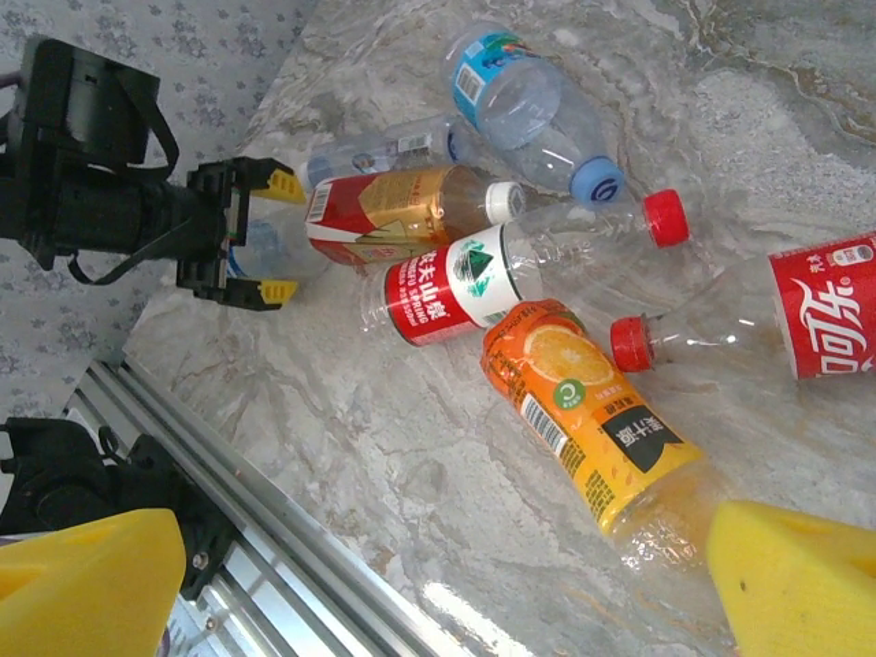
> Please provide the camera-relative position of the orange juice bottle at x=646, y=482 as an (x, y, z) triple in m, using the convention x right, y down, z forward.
(0.091, 0.068, 0.235)
